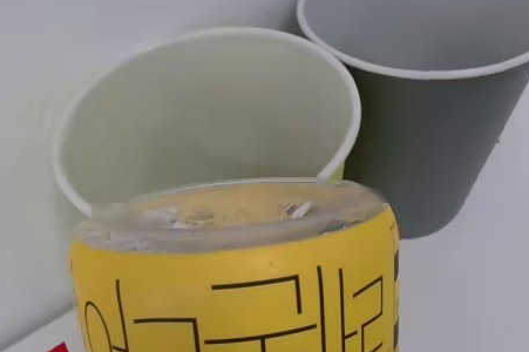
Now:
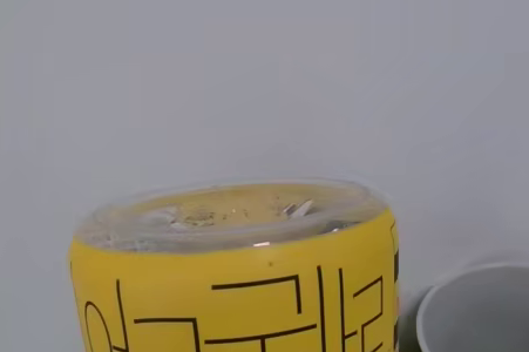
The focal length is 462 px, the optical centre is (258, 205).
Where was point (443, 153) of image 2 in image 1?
out of view
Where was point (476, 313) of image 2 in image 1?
[373, 10]
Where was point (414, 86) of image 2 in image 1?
out of view
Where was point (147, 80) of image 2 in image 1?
out of view
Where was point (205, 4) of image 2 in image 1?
out of view
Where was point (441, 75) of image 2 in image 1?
out of view
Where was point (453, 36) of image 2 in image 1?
out of view
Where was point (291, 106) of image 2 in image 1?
out of view
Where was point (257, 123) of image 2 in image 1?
out of view
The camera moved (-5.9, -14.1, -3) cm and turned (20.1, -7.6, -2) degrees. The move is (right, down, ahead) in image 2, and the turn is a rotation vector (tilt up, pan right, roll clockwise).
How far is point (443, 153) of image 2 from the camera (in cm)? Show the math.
In image 1: out of view, so can't triangulate
Depth by eye ≈ 43.7 cm
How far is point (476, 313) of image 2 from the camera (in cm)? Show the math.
In image 1: (373, 10)
Lens distortion: small
With the camera's turn undone = (373, 10) rotated by (-20.1, 7.6, 2) degrees = (433, 183)
Disparity in y = 183 - 313 = -130 px
Pixels from centre = 183 - 205 = -22 px
Depth = (focal length × move down - pixels from centre × move ahead) / disparity = (462 × (-14.1) - (-22) × (-3)) / (-130) = (-6514.2 - 66) / (-130) = -6580.2 / (-130) = 50.6 cm
